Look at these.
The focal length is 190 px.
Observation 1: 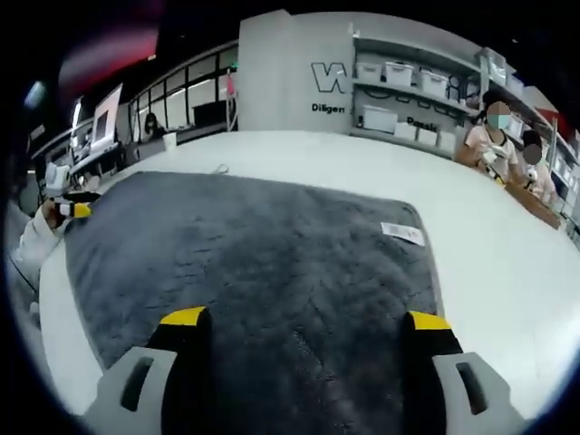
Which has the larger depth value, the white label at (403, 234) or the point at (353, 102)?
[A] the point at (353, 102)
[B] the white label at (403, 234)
[A] the point at (353, 102)
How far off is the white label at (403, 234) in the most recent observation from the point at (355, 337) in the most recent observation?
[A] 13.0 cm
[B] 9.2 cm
[A] 13.0 cm
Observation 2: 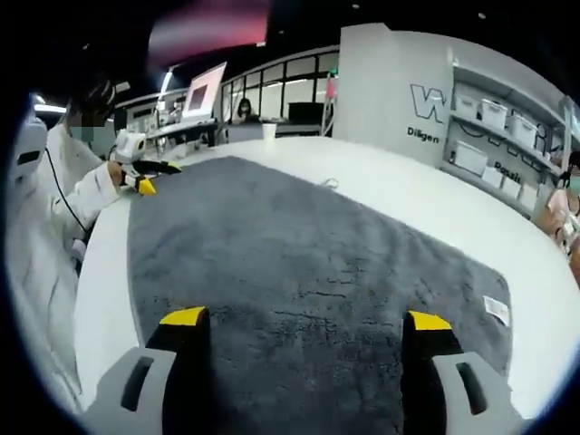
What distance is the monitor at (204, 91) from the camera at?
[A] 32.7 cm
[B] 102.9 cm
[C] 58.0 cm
[C] 58.0 cm
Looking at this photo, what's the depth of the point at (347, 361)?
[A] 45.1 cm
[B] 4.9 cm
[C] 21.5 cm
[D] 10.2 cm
[D] 10.2 cm
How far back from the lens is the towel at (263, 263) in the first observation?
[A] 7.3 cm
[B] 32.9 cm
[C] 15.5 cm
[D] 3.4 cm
[C] 15.5 cm
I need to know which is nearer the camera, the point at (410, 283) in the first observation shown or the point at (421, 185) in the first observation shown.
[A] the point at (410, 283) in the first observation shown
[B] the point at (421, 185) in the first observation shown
[A] the point at (410, 283) in the first observation shown
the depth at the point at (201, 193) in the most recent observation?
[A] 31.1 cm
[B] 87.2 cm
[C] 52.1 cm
[A] 31.1 cm
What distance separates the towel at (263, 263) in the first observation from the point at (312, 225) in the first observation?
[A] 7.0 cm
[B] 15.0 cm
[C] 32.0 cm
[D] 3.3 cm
[A] 7.0 cm
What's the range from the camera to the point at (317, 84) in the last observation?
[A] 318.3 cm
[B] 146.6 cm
[A] 318.3 cm
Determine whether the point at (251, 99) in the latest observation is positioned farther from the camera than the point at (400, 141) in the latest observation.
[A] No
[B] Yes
[B] Yes
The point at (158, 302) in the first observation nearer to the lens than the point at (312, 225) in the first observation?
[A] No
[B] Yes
[B] Yes
